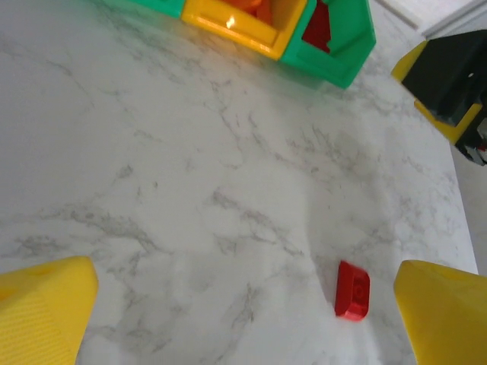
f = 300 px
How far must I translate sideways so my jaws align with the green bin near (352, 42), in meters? right 0.140 m
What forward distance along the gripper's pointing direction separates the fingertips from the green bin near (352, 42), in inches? 14.6 in
